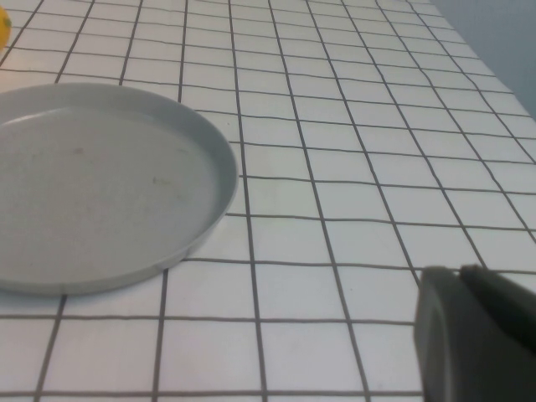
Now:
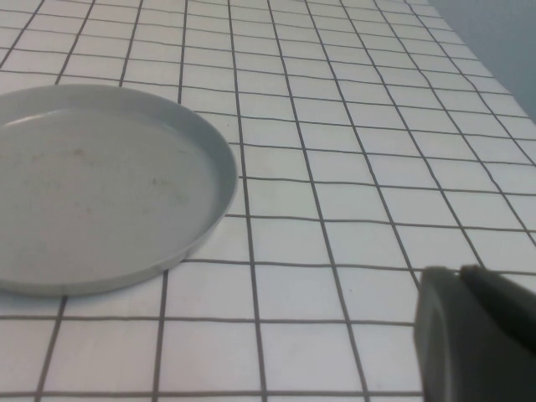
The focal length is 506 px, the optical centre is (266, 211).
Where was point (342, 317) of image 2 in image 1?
[342, 317]
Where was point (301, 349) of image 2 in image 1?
[301, 349]
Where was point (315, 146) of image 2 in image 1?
[316, 145]
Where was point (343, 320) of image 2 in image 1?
[344, 319]
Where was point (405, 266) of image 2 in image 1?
[406, 265]
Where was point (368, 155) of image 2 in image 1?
[369, 154]
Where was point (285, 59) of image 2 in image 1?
[285, 57]
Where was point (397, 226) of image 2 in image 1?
[398, 225]
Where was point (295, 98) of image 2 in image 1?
[295, 97]
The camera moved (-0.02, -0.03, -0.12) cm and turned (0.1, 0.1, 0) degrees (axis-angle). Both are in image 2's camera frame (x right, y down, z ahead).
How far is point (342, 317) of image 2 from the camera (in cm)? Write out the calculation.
Same point in image 1: (342, 317)
Lens distortion: small
Without the rotation = (342, 317) rotated by (-0.1, -0.1, 0) degrees = (341, 318)
Shift in x = 341 - 342 = -1 px, too small to triangulate
Estimated depth ≈ 27.2 cm
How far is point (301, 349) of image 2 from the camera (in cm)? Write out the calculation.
Same point in image 1: (301, 349)
Lens distortion: small
Without the rotation = (301, 349) rotated by (-0.1, -0.1, 0) degrees = (300, 350)
Shift in x = 300 - 301 = -1 px, too small to triangulate
Estimated depth ≈ 25.4 cm
